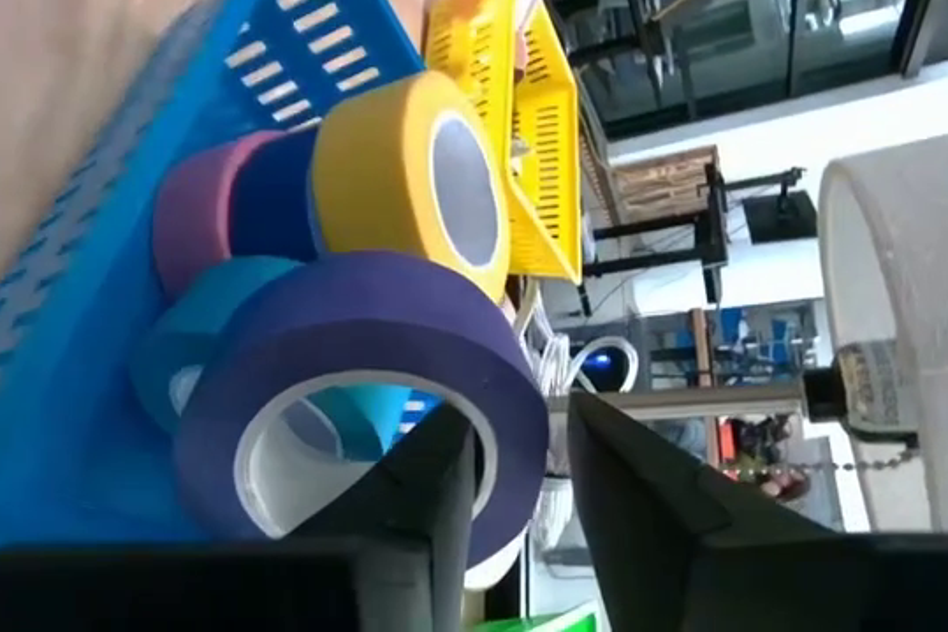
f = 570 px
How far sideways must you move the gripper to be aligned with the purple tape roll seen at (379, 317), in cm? Left: 2.4 centimetres.
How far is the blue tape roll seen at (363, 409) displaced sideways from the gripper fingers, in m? Left: 0.030 metres.
